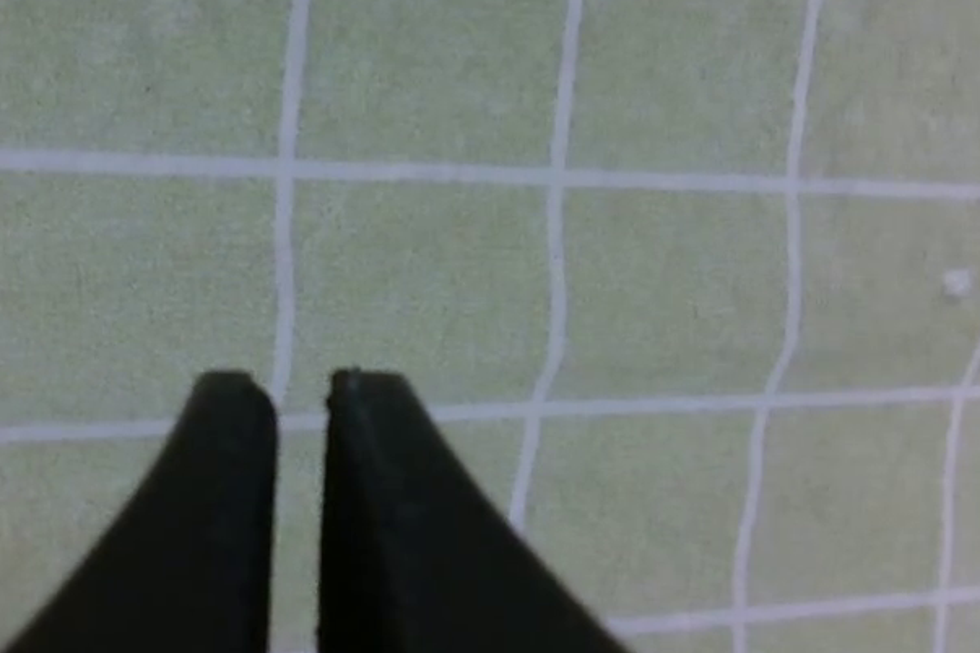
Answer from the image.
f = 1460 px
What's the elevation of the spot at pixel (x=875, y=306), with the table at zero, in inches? 0.0 in
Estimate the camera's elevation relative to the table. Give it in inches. 7.6 in
